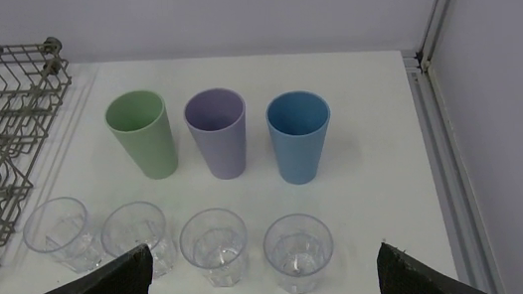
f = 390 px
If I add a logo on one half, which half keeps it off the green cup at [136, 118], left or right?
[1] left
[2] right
[2] right

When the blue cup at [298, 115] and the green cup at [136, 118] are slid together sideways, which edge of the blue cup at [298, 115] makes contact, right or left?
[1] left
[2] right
[1] left

